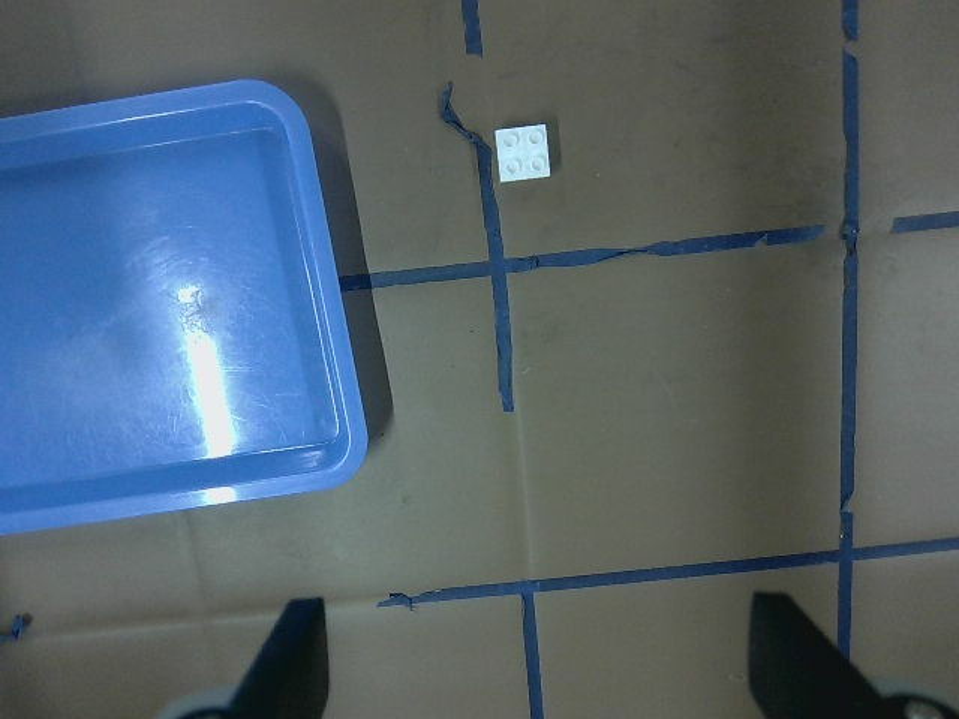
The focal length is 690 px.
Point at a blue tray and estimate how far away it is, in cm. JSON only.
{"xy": [177, 375], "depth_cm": 48.0}
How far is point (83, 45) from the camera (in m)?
0.436
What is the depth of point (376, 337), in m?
0.477
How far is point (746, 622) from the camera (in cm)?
52.7
